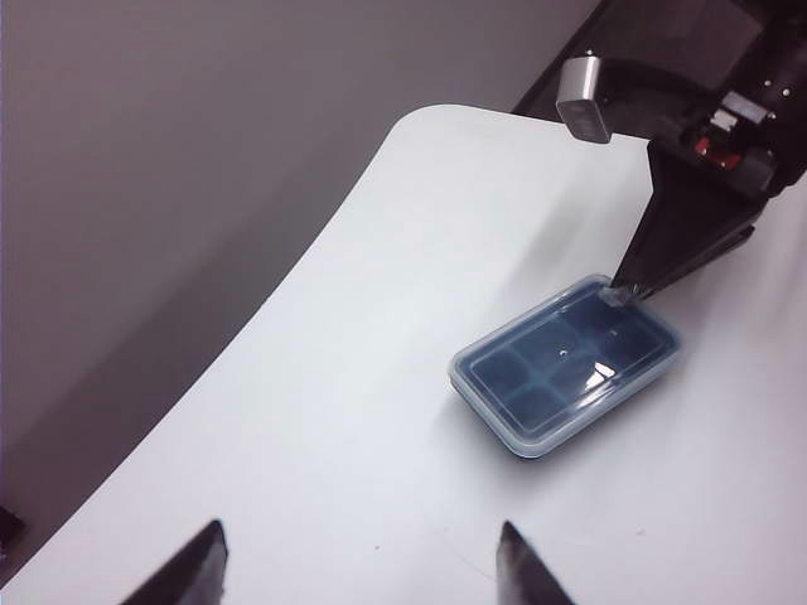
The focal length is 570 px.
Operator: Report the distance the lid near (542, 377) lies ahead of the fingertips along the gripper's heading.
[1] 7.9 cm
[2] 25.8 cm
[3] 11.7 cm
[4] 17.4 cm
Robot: 4
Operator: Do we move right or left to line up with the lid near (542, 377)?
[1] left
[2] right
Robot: 2
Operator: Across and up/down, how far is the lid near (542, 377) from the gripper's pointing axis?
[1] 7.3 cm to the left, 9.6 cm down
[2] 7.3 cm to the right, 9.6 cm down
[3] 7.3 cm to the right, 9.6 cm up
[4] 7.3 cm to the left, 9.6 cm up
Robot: 2
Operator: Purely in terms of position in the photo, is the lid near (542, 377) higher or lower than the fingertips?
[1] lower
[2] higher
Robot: 2
